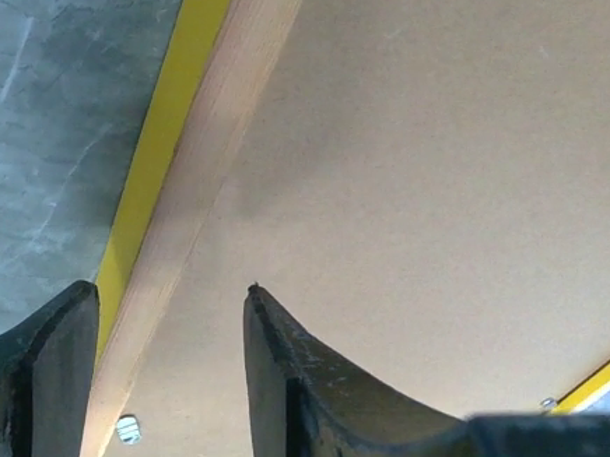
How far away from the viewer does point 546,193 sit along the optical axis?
222mm

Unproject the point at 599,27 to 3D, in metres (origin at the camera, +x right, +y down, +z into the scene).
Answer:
(0.075, -0.052, 0.172)

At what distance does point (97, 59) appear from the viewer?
0.12 m

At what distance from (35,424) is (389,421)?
4.8 centimetres

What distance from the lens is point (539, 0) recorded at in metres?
0.15

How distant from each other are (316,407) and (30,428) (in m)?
0.04

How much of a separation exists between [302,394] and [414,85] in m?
0.10

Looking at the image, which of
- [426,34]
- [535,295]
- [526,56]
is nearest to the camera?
[426,34]

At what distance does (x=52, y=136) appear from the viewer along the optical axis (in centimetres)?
13.3

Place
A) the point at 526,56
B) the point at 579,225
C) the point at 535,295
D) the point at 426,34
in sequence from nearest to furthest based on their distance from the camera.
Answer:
the point at 426,34, the point at 526,56, the point at 579,225, the point at 535,295

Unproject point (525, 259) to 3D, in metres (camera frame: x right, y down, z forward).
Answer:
(0.083, 0.012, 0.251)

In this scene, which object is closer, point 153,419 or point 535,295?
point 153,419

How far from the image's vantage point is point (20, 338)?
0.316ft

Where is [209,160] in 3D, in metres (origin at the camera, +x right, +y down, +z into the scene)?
(-0.022, -0.015, 0.133)

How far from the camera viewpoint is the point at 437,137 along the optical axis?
17.5 centimetres

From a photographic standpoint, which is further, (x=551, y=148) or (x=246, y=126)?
(x=551, y=148)

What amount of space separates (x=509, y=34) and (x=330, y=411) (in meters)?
0.12

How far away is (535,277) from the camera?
10.50 inches

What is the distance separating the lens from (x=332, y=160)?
0.16 metres

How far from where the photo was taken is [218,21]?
0.374ft

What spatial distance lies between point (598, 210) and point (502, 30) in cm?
11.5

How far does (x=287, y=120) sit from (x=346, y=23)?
26 millimetres
